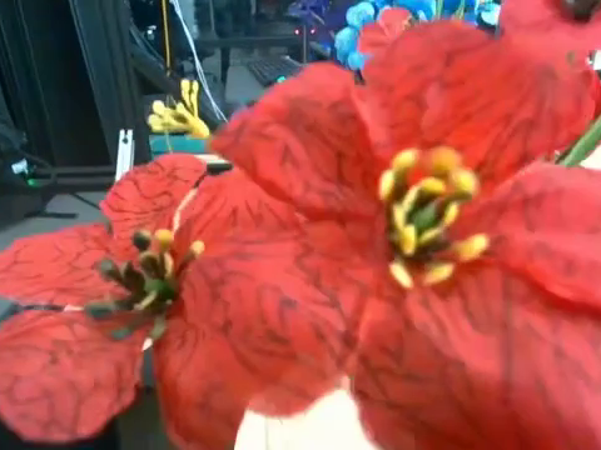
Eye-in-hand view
[request] What's the extra depth of the point at (24, 106) beyond the point at (142, 120) (meters)?
[reply] 1.7 m
[request] What's the extra depth of the point at (248, 86) beyond the point at (140, 163) (meters)?
[reply] 0.6 m
[request] What's the extra depth of the point at (75, 151) beyond the point at (102, 189) (meters)?
[reply] 2.0 m
[request] From where this photo was taken, how far away is the point at (61, 29) (meters)?
[reply] 2.4 m
